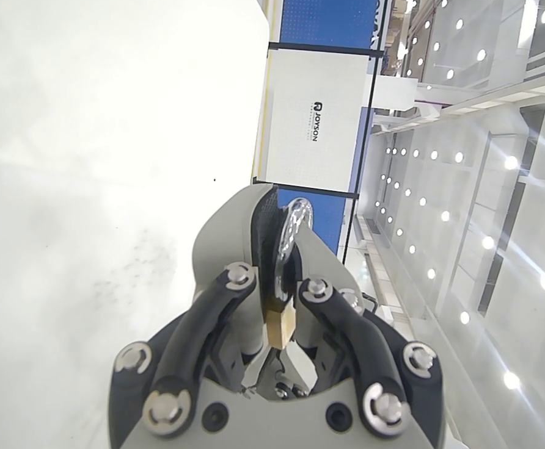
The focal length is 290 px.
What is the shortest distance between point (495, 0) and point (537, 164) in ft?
18.689

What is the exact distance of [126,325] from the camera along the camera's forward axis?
0.303 meters

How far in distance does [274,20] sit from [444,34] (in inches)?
453.12

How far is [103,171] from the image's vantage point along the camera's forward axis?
0.767ft

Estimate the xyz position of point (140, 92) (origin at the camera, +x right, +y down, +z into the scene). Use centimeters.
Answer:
(-11.8, -11.8, 25.6)

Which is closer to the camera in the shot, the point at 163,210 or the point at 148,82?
the point at 148,82

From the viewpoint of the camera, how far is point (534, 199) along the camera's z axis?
7439mm

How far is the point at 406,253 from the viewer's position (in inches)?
468.79

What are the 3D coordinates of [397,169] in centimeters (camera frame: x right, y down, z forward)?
(526.0, -232.5, 1197.3)

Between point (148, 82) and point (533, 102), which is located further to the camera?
point (533, 102)

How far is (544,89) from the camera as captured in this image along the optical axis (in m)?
6.675

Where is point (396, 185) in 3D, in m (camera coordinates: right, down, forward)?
(5.291, -1.674, 12.132)

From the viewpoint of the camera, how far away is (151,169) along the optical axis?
0.296m

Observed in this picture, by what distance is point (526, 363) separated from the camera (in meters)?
6.810

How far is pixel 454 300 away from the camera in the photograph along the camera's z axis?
373.37 inches

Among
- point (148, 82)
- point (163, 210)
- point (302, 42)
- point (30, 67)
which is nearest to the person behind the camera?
point (30, 67)

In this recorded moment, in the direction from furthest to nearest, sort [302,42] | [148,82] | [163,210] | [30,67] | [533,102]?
[533,102], [302,42], [163,210], [148,82], [30,67]

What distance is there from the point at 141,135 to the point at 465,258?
439.55 inches

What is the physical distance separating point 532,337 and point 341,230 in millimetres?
7206

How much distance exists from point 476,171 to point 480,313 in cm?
461.5

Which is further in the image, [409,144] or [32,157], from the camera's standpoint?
[409,144]

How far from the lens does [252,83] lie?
1.851ft

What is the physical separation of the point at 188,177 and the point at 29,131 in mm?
213
